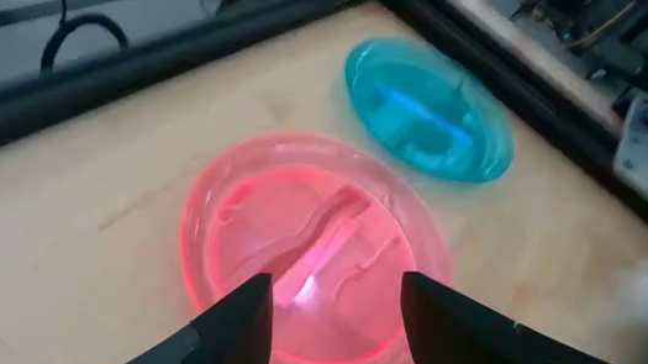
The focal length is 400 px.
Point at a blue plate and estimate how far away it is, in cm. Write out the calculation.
Location: (428, 110)
Edges: (359, 44), (494, 179)
Apparent size = √((494 - 359)² + (179 - 44)²) = 191 px
Physical size ≈ 15.8 cm
Depth = focal length · physical size / apparent size = 400 · 15.8 / 191 = 33.1 cm
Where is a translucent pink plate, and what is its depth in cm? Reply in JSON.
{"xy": [314, 267], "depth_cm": 22.0}
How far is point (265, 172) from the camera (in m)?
0.240
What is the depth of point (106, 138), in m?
0.216
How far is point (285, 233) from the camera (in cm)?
22.4
